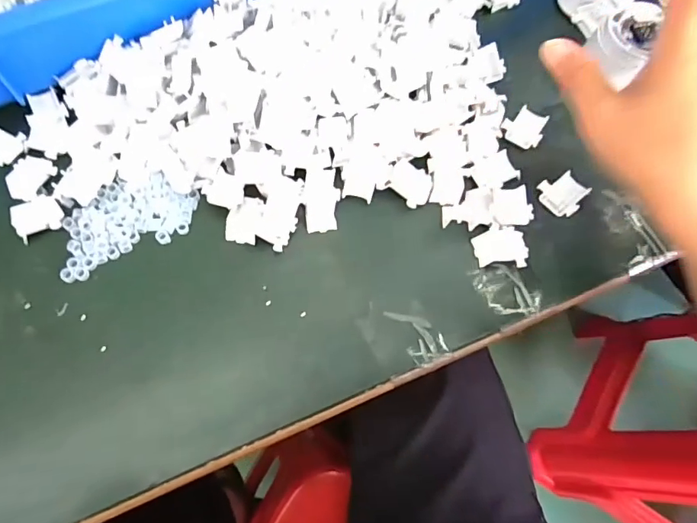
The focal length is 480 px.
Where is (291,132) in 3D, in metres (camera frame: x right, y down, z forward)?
(-0.042, -0.092, 0.338)

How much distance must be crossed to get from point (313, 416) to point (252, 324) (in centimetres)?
7.1

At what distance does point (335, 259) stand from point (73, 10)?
0.258 m

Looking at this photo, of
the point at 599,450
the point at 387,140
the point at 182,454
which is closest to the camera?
the point at 182,454

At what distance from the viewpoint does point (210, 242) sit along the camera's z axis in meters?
0.333

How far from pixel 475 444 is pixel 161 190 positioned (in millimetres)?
346

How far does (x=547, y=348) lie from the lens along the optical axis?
1.128 meters

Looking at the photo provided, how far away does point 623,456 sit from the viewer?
3.045ft

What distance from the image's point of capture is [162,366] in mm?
304

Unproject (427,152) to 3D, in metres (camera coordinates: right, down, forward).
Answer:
(0.056, -0.080, 0.361)

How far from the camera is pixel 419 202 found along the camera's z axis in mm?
357

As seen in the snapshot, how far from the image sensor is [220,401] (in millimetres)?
298

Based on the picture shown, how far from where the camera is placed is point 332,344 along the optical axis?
31.8 cm

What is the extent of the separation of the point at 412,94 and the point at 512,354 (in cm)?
92.6

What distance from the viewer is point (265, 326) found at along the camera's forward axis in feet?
1.046

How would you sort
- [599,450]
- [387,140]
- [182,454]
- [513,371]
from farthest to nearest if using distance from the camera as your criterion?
[513,371], [599,450], [387,140], [182,454]

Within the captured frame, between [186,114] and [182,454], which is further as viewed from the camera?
[186,114]

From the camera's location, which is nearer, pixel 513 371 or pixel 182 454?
pixel 182 454

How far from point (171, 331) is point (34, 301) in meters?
0.098

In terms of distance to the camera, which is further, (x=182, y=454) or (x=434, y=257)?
(x=434, y=257)

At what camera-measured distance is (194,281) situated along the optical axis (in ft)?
1.066

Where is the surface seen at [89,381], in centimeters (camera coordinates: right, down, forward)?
(-16.8, 7.8, 29.3)

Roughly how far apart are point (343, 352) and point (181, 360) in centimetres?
10.7
